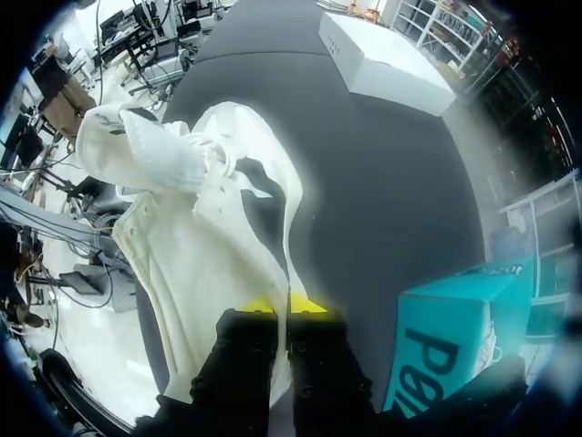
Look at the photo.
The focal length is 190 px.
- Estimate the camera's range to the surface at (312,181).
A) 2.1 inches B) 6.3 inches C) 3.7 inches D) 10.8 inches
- D
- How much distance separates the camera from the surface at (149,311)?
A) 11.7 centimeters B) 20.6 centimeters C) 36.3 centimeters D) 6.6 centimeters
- B
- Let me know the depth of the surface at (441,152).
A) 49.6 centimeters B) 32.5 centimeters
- B
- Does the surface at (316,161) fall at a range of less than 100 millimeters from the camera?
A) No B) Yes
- A
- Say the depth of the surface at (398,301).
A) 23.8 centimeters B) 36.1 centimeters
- A
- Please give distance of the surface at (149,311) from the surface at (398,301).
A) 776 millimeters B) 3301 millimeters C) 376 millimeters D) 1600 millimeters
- C
